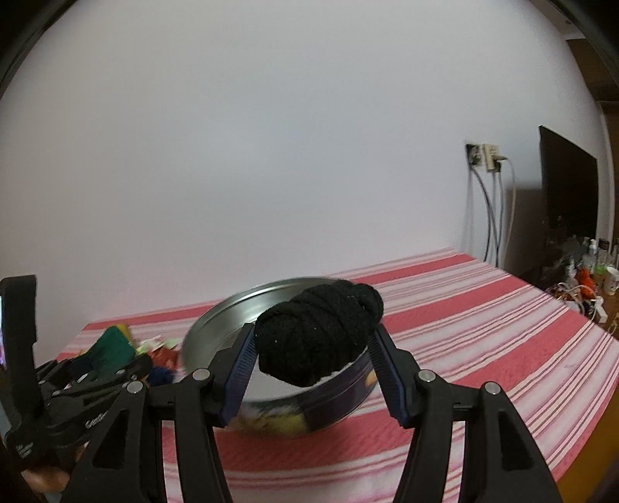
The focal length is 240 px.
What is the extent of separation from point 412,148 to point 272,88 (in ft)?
1.161

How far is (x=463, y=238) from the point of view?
604mm

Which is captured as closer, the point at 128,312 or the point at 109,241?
the point at 109,241

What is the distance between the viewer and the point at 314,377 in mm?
97

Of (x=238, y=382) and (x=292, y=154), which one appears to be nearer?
(x=238, y=382)

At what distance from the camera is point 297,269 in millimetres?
541

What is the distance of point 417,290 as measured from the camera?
0.434 meters

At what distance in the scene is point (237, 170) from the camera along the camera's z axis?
0.445 metres

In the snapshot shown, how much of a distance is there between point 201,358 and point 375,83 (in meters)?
0.649

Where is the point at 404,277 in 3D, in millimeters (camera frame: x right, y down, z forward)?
(208, 31, 493)

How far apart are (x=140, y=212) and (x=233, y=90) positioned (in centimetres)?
33.3

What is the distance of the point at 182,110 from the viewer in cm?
37.4

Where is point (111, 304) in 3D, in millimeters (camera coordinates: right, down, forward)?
(-545, 113, 482)

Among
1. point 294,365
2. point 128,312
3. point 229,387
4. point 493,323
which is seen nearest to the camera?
point 229,387

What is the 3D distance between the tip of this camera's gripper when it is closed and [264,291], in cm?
26.5

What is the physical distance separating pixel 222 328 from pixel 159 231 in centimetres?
28.1

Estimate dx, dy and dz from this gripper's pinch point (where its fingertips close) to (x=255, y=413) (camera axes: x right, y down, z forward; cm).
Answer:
(-4.8, 9.5, 4.7)

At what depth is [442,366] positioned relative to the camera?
9.52 inches

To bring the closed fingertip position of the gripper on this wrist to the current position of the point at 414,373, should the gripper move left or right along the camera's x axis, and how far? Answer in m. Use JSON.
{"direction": "right", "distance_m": 0.037}

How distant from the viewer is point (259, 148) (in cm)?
43.8

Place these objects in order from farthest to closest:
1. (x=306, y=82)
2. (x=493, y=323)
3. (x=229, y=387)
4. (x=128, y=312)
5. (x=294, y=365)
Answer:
(x=128, y=312)
(x=306, y=82)
(x=493, y=323)
(x=294, y=365)
(x=229, y=387)

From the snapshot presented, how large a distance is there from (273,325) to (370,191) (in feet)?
1.563

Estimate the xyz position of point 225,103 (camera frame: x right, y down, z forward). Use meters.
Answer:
(-0.174, -0.330, 0.390)

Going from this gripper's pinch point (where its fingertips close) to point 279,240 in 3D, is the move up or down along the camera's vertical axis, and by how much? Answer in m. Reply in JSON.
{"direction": "up", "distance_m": 0.086}

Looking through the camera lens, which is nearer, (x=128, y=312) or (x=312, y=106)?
(x=312, y=106)

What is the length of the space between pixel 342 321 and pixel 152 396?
0.276 feet

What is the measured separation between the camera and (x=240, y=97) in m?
0.392
